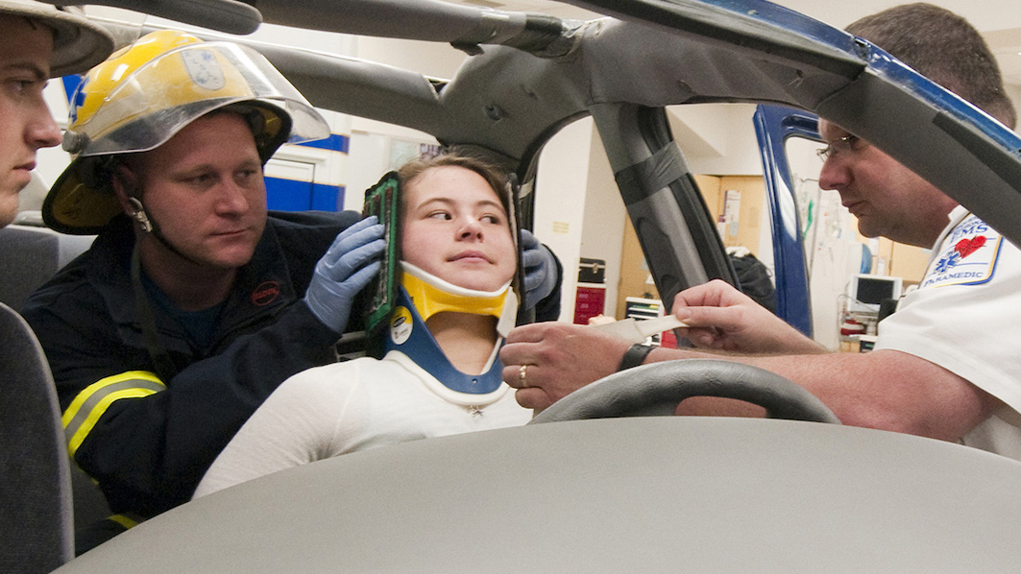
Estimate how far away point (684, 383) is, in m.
1.27
